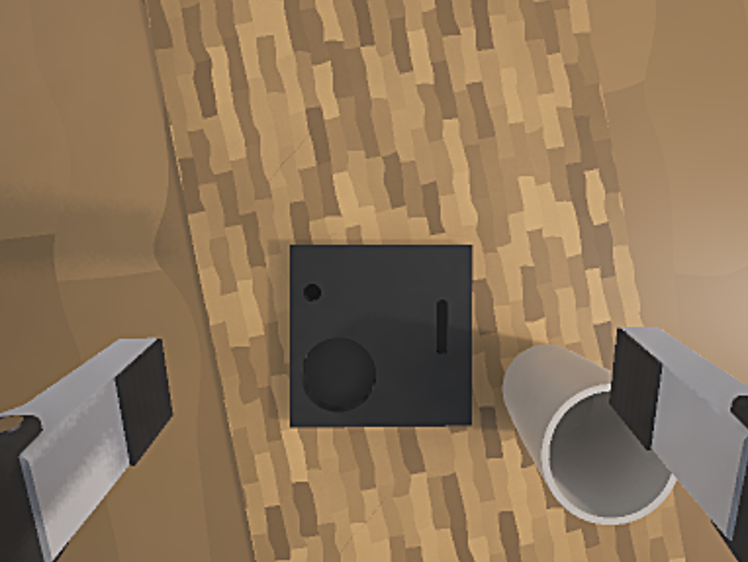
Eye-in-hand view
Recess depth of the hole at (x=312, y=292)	0.7 cm
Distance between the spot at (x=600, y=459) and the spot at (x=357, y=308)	12.4 cm
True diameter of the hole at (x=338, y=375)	3.6 cm
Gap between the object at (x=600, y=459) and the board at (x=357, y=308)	1.6 cm
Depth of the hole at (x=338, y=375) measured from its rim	0.7 cm
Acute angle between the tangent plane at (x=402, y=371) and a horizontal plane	0 degrees
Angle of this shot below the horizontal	84 degrees
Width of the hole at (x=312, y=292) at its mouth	0.8 cm
